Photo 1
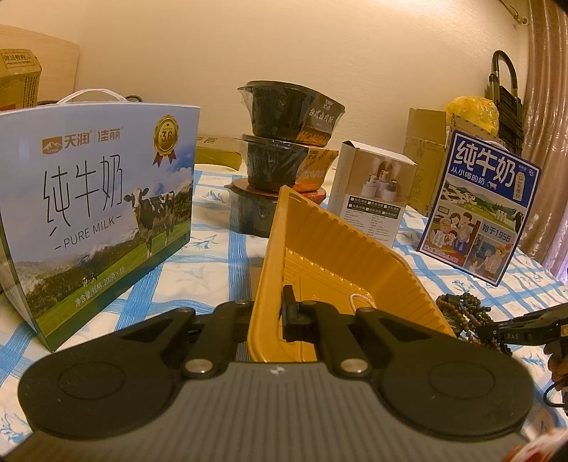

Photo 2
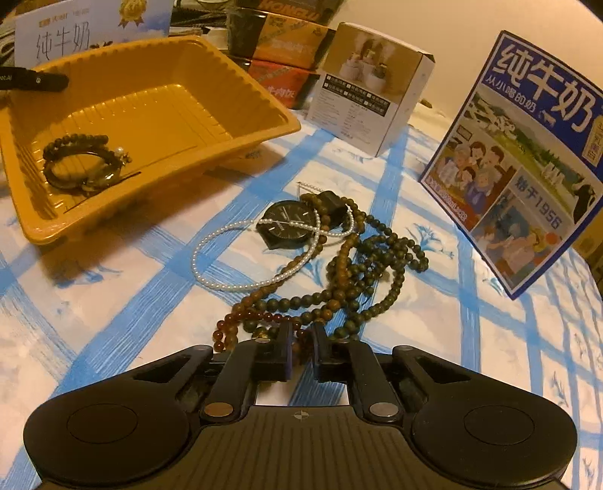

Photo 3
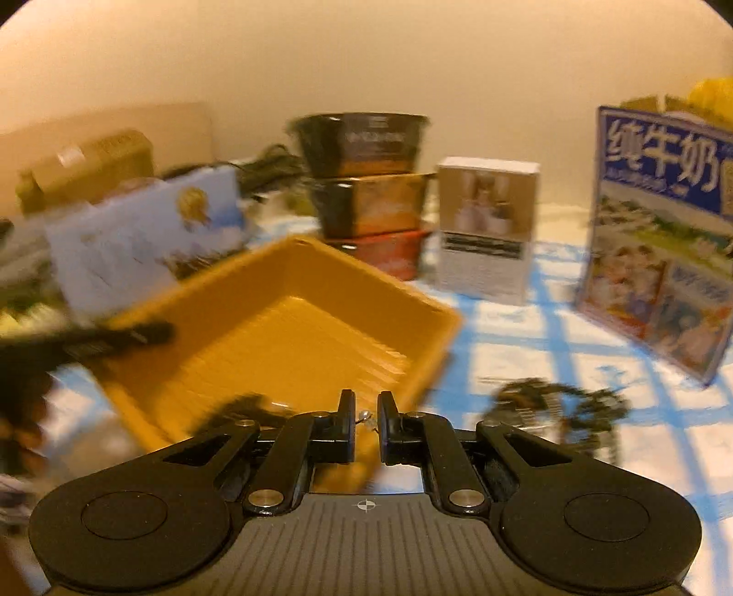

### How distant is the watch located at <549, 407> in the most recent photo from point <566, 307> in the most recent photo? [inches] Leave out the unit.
9.1

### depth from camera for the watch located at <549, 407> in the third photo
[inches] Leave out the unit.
9.8

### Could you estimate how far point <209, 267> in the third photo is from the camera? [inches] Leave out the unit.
17.3

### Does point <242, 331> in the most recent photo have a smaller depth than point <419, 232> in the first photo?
Yep.

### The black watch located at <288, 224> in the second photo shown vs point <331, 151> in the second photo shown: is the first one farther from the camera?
Nope.

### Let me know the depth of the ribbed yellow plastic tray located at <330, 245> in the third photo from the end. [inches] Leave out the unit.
13.5

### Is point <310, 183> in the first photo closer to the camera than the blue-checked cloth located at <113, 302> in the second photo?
Nope.

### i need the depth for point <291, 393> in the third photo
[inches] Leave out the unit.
11.4

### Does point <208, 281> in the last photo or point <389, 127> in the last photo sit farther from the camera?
point <389, 127> in the last photo

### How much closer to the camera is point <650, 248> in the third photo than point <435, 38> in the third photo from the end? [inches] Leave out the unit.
30.4

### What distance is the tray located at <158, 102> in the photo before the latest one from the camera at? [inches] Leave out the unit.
10.7

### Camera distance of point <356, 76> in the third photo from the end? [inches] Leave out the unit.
44.5

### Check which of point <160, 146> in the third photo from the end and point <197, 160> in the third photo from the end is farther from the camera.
point <197, 160> in the third photo from the end

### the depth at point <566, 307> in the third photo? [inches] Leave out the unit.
16.6

